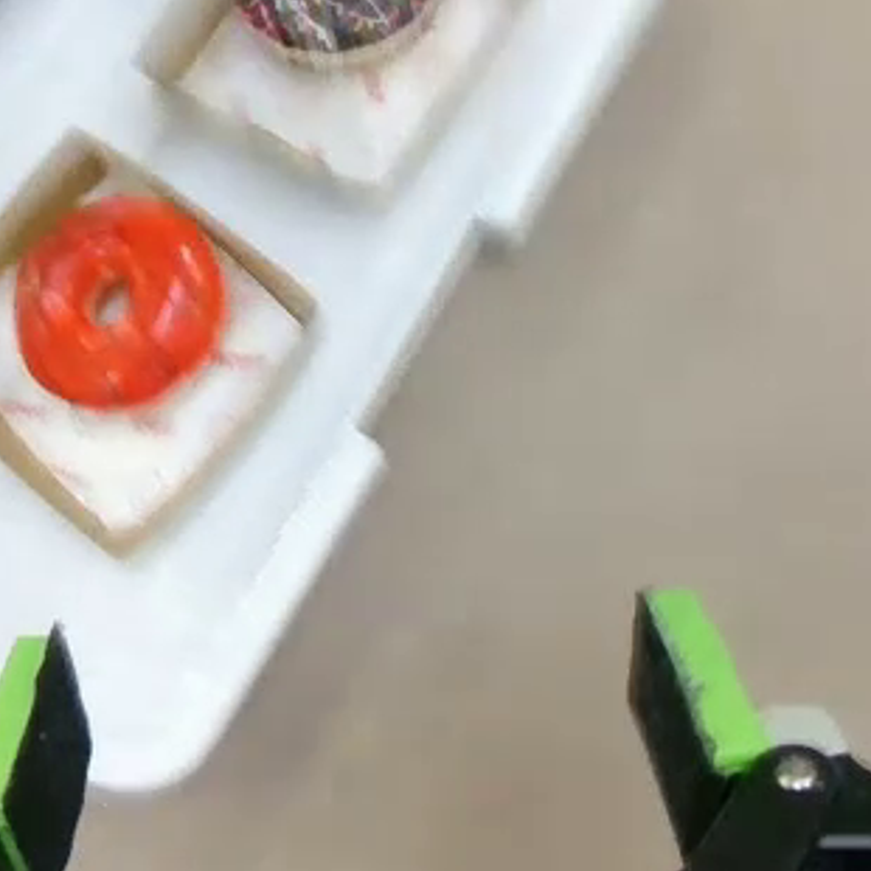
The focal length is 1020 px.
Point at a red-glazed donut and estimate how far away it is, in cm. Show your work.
Location: (136, 254)
Edges: (28, 370), (206, 237)
Size in the image = sqrt((206 - 28)^2 + (370 - 237)^2) = 222 px
Real size: about 9.1 cm
Distance = focal length * real size / size in the image = 1020 * 9.1 / 222 = 41.8 cm
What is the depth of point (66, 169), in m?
0.431
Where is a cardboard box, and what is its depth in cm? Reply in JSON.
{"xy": [80, 167], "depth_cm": 43.2}
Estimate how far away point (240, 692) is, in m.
0.379
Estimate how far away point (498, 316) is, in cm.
41.4
